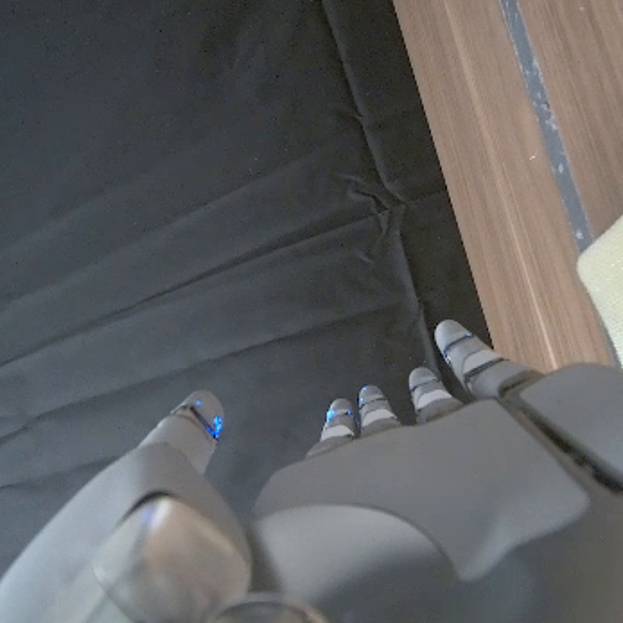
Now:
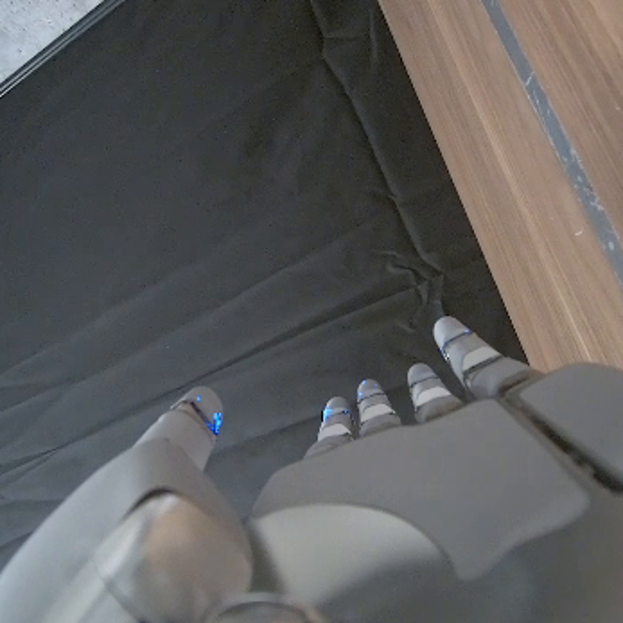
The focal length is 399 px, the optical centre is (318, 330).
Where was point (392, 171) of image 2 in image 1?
[360, 88]
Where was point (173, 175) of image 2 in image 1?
[121, 72]
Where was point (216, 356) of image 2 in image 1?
[168, 276]
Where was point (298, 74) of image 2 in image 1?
out of view
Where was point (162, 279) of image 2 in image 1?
[109, 190]
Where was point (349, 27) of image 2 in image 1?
out of view
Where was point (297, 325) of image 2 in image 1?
[253, 249]
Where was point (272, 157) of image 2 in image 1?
[232, 60]
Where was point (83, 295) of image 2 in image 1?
[21, 203]
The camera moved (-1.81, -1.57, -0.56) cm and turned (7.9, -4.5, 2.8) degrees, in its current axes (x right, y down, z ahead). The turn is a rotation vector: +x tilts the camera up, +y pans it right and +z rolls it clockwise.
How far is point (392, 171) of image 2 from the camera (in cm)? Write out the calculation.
In image 1: (360, 88)
Lens distortion: small, but non-square pixels can throw off triangulation
Estimated depth ≈ 55.7 cm
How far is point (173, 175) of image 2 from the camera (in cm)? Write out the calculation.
In image 1: (121, 72)
Lens distortion: small, but non-square pixels can throw off triangulation
Estimated depth ≈ 66.8 cm
